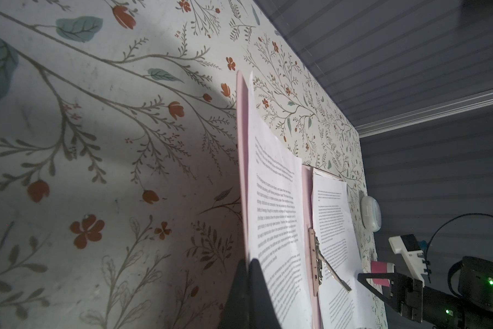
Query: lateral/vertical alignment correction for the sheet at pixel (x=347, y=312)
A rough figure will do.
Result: Translate 19 cm right and 31 cm down.
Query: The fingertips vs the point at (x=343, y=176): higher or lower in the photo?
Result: The fingertips are lower in the photo.
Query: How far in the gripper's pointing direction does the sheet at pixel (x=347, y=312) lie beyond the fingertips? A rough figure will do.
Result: Around 13 cm forward.
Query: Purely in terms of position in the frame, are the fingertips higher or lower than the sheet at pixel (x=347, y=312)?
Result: The fingertips are higher in the frame.
